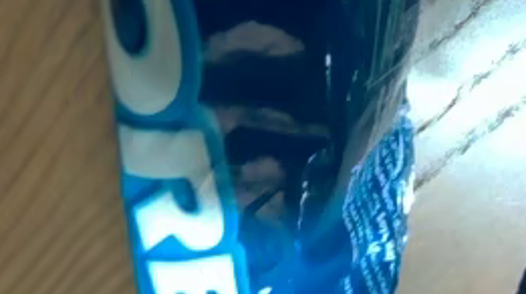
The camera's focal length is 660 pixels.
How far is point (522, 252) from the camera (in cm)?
13.7
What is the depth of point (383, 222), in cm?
11.4
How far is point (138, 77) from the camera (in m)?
0.084
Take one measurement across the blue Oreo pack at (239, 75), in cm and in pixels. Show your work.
True size ≈ 3.9 cm
Edges: (111, 75), (404, 75)
Size in pixels = 404 − 111 = 293 px
